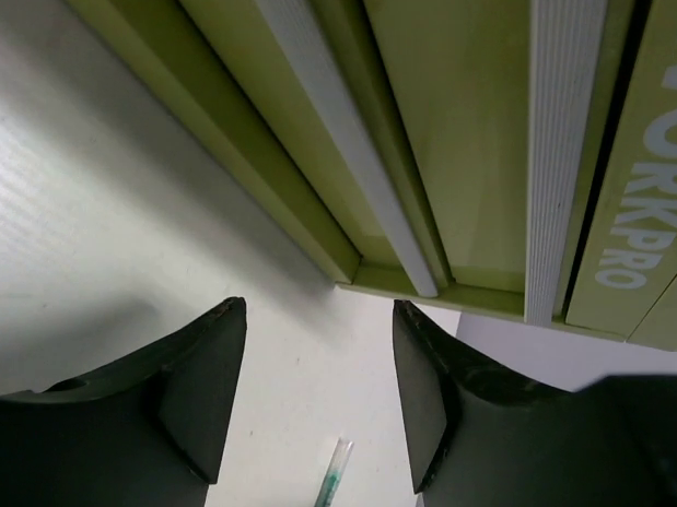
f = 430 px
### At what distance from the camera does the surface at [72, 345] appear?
0.141 m

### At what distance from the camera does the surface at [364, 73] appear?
0.125 m

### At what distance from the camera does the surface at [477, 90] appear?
0.122 m

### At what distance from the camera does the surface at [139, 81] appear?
0.151 m

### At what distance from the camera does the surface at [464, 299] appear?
0.256 m

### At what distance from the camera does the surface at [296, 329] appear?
0.270 m

